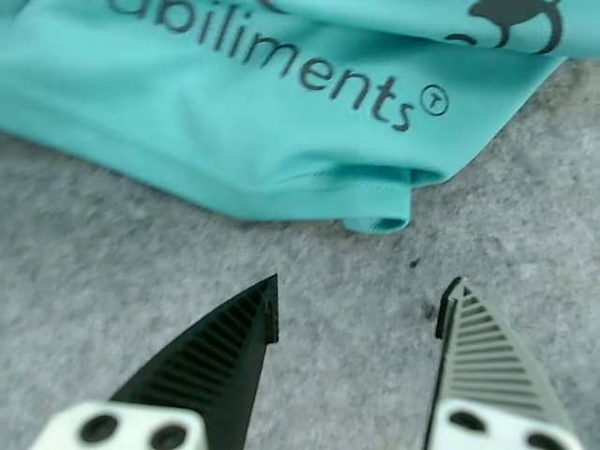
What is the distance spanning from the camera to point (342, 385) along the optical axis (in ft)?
0.590

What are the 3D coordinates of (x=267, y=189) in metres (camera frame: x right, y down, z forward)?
(-0.009, -0.011, 0.152)

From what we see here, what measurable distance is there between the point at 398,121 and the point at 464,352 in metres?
0.079

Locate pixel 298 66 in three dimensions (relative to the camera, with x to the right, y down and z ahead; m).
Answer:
(0.002, -0.052, 0.143)

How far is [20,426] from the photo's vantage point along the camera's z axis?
17.1 centimetres

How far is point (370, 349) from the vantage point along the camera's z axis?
17.8 cm

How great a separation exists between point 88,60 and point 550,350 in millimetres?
215

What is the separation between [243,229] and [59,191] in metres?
0.067

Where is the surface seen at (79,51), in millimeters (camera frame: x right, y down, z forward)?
(-70, -55, 140)

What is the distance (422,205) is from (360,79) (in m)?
0.057

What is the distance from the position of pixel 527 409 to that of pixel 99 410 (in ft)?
0.247

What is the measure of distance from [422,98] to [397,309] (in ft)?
0.274

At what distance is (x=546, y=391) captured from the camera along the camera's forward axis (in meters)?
0.082

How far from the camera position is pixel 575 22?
0.124m

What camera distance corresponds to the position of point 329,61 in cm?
14.2

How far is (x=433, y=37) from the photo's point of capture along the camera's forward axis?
0.433ft

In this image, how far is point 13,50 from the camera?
14.0cm

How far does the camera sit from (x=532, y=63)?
5.61 inches
